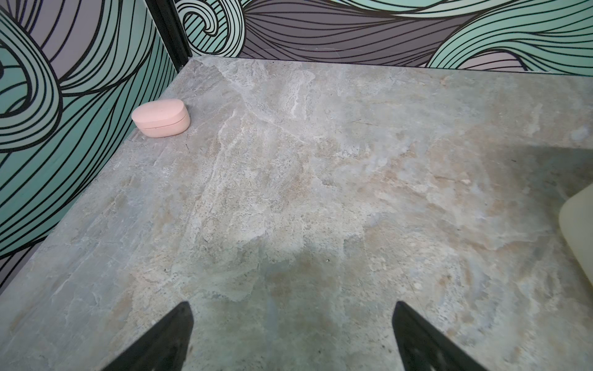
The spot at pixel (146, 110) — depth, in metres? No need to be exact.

0.24 metres, roughly.

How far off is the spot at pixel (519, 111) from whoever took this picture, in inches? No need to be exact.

That's 11 inches.

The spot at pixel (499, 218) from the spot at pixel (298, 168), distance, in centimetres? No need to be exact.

About 19 centimetres, straight-line.

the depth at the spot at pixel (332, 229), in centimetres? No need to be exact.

19 centimetres, roughly.

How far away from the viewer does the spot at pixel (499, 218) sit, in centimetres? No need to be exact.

Roughly 19 centimetres from the viewpoint.

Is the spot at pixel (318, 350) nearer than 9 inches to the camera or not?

Yes.

